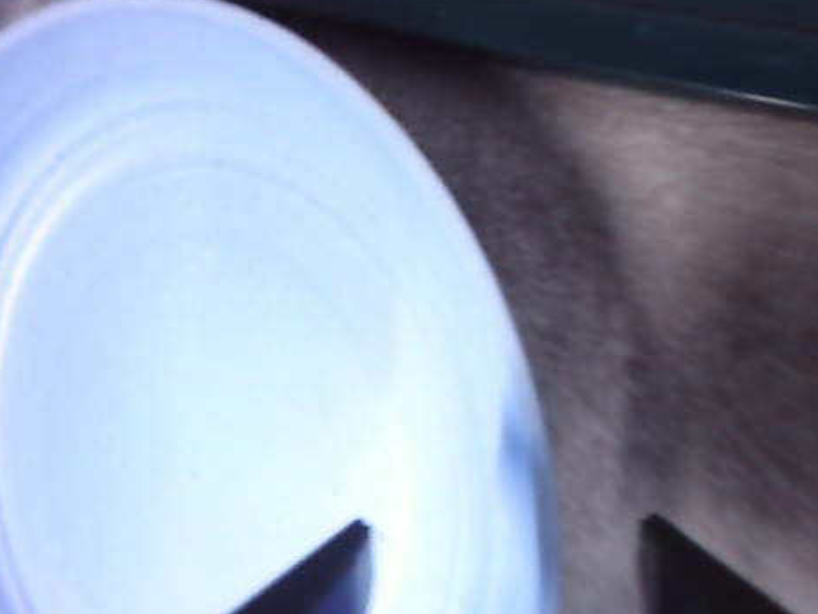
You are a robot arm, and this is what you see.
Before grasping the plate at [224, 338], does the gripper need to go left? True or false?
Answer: True
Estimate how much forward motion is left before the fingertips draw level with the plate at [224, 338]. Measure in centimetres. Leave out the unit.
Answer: 6.0
